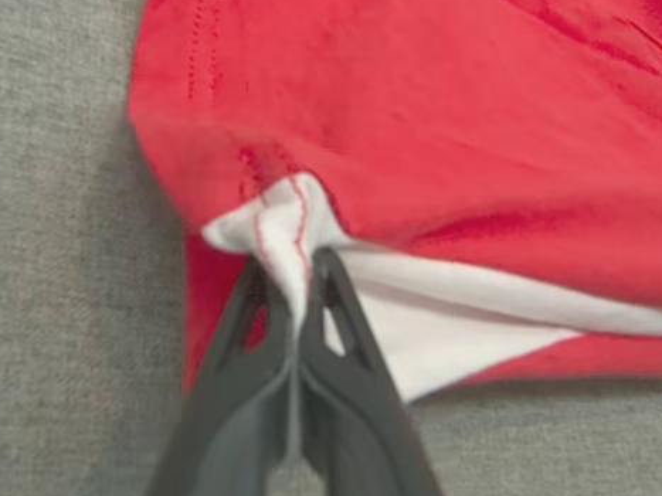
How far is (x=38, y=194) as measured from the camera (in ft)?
0.368

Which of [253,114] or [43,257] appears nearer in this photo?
[43,257]

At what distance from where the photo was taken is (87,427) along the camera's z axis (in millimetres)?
104

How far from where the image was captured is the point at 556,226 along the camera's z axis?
0.158 meters

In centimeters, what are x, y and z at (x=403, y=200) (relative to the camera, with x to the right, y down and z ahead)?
(1.3, -0.9, 13.4)

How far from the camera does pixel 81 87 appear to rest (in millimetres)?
125

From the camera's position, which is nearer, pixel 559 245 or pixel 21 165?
pixel 21 165

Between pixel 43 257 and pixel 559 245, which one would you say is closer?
pixel 43 257

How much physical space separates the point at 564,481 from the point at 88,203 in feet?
0.391

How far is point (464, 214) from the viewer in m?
0.140

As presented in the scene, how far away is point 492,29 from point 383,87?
0.208ft

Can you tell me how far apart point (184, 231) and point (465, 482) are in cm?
7.6

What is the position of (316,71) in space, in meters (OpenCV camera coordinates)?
(-0.004, -0.042, 0.164)

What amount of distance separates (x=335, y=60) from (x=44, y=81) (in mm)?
72

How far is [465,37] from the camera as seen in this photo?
19.9cm

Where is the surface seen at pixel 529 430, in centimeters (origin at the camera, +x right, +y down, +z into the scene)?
(4.4, 4.0, 15.8)

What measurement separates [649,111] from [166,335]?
8.29 inches

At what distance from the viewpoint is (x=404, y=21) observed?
18.4 cm

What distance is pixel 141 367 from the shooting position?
0.366ft

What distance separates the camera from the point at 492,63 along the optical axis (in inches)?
7.96

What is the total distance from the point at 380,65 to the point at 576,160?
0.070 metres
